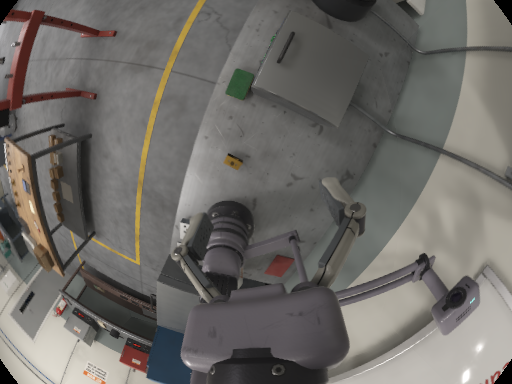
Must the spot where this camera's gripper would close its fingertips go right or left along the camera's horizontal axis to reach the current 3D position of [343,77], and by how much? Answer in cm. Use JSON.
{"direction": "right", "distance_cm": 21.9}

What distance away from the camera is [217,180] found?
678 millimetres

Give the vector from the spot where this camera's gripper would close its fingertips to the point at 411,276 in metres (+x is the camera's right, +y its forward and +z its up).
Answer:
(0.344, 0.148, -0.178)

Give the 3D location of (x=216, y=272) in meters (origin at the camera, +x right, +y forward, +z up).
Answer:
(-0.111, 0.475, -0.226)

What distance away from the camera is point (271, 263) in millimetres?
862

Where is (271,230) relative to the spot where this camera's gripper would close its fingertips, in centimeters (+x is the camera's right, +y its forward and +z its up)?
(6.2, 65.3, -15.5)

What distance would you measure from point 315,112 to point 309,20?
256 millimetres

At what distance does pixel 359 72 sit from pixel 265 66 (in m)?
0.252

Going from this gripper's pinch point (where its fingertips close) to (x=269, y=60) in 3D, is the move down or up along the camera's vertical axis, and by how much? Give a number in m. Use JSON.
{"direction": "up", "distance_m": 0.322}

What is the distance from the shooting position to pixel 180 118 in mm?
1352

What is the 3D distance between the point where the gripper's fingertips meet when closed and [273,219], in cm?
64.0

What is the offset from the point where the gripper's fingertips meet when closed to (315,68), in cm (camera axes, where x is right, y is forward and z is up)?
(14.1, 23.5, 31.3)

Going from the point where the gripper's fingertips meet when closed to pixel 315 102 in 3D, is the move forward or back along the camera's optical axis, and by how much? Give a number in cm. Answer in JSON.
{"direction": "forward", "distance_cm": 27.3}

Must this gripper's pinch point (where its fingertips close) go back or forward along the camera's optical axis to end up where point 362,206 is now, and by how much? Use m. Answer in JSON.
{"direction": "back", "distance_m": 0.045}

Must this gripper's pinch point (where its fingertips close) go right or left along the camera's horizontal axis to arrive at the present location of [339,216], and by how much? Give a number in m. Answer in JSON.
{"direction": "right", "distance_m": 0.041}

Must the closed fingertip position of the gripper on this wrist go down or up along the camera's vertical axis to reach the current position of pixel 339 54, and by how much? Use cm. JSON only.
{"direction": "up", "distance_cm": 36.1}

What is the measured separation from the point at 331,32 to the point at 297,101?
0.226 metres

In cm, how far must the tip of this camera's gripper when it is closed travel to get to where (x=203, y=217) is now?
4.4

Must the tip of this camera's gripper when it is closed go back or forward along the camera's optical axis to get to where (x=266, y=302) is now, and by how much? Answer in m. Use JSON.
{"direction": "back", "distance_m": 0.078}

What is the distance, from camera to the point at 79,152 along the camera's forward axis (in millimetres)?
1221
